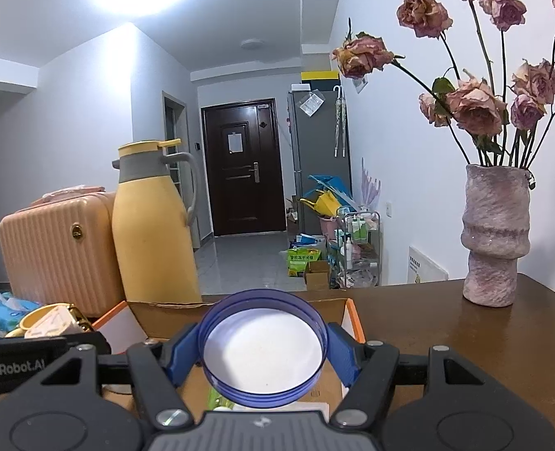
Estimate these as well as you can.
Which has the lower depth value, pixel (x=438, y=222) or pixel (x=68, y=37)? pixel (x=438, y=222)
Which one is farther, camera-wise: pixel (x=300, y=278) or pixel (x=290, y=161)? pixel (x=290, y=161)
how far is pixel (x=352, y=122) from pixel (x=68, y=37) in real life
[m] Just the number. 3.01
